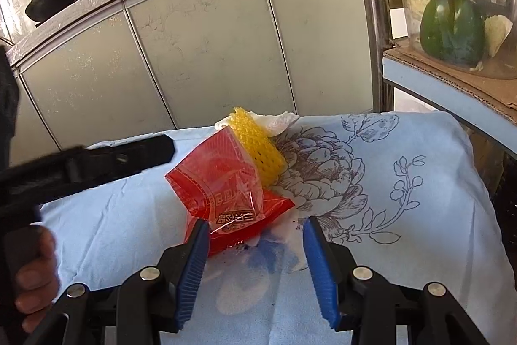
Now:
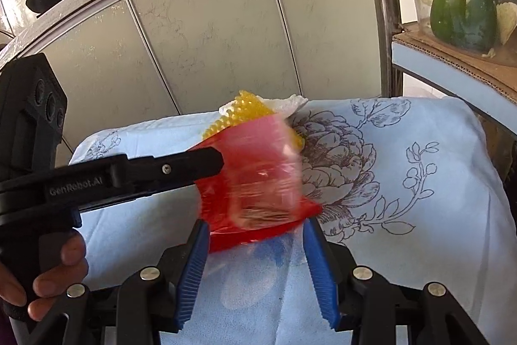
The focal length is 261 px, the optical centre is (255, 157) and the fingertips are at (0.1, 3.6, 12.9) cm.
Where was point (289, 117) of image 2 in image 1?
[281, 133]
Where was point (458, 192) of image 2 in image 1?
[443, 203]
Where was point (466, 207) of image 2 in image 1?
[451, 217]
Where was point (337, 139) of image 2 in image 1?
[328, 153]
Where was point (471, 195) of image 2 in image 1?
[456, 206]
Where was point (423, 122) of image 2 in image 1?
[410, 137]
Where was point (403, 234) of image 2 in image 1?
[390, 243]
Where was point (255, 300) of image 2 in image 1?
[249, 306]
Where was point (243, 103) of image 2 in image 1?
[237, 119]
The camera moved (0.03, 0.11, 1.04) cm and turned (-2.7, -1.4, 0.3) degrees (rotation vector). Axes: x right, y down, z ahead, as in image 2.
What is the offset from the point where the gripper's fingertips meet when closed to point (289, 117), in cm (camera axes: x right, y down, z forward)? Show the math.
Match in image 1: (281, 133)
Lens distortion: small
With the camera's turn undone = (281, 133) rotated by (2.7, 1.4, -0.3) degrees = (287, 120)
Shift in y = 120 - 117 = 3 px, too small to triangulate
Depth ≈ 24.0 cm
Right of the camera = (x - centre x) * depth / focal length = (289 - 255) * 24.0 / 261 = 3.1 cm
Down from the camera = (y - centre y) * depth / focal length = (117 - 157) * 24.0 / 261 = -3.7 cm
From the fingertips = (right, down, depth) - fingertips = (3.1, -3.7, 24.0) - (0.1, 3.6, 12.9) = (3.0, -7.3, 11.1) cm
Would the fingertips close on that exact spot? no
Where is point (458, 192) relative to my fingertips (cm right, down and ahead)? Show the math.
Match in image 1: (443, 203)
Lens distortion: too large to triangulate
Depth ≈ 13.6 cm
Right of the camera ≈ 13.8 cm
Down from the camera ≈ 2.4 cm
From the fingertips = (right, down, depth) - fingertips = (13.8, 2.4, 13.6) - (0.1, 3.6, 12.9) = (13.7, -1.2, 0.7) cm
Would the fingertips close on that exact spot? no
